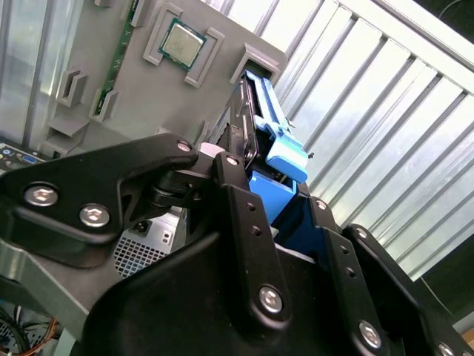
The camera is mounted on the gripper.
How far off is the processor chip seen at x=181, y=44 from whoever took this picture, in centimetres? Somewhere near 29.3 cm.
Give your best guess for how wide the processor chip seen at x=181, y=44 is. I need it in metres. Close to 0.035 m.
